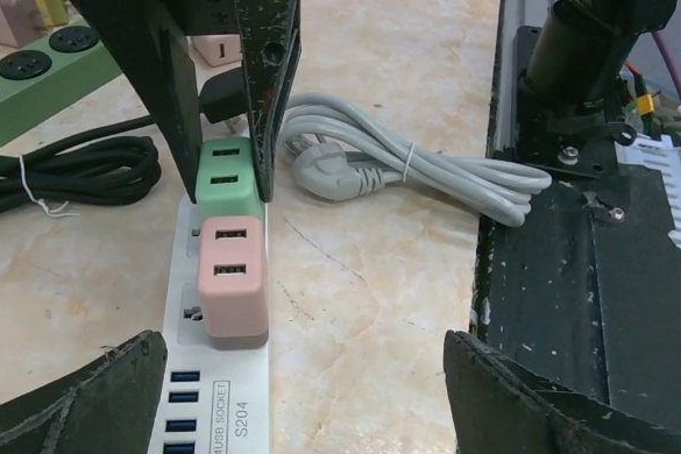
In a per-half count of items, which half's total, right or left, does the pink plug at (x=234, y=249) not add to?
right

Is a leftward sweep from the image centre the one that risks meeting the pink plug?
yes

